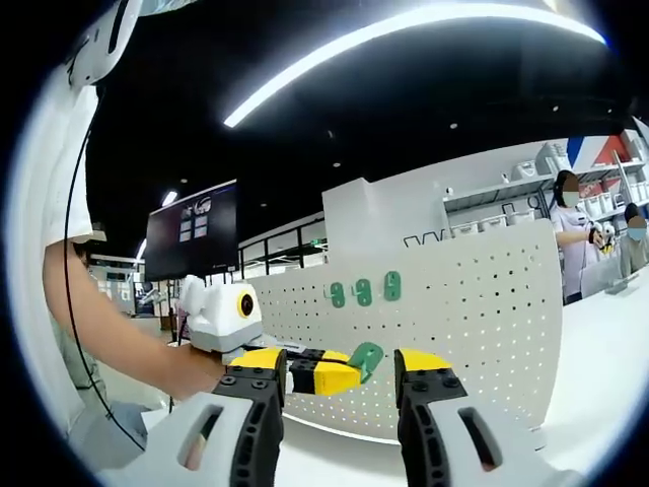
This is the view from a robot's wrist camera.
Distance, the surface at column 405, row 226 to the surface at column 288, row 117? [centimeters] Roughly 198.9 cm in a straight line.
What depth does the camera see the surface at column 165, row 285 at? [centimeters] It's 298.5 cm away.
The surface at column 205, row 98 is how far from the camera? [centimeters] I'd estimate 140.2 cm.
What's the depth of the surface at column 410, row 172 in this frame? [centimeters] Roughly 280.1 cm from the viewpoint.
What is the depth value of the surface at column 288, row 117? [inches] 76.8 in, roughly.
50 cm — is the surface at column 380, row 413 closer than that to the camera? yes
